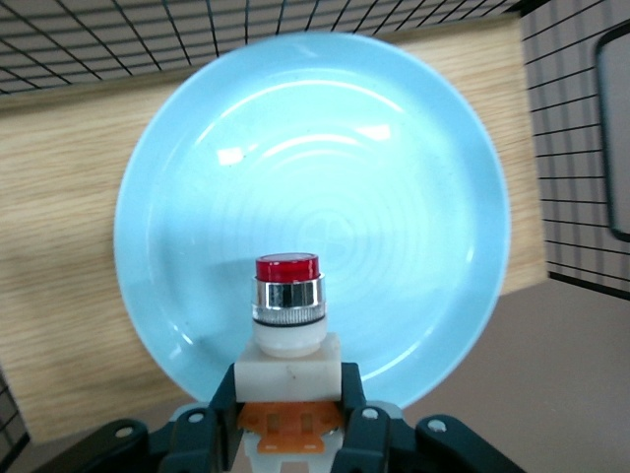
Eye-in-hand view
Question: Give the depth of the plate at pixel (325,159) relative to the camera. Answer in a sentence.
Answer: Along the camera's viewing axis, the plate at pixel (325,159) is 192 mm out.

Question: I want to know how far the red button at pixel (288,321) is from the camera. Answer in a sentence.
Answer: In camera coordinates, the red button at pixel (288,321) has a depth of 133 mm.

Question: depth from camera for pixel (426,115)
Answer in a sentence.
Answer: Pixel (426,115) has a depth from the camera of 198 mm.

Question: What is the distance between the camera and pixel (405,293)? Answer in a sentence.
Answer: The distance from the camera to pixel (405,293) is 214 mm.

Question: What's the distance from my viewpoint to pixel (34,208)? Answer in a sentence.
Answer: The depth of pixel (34,208) is 168 mm.

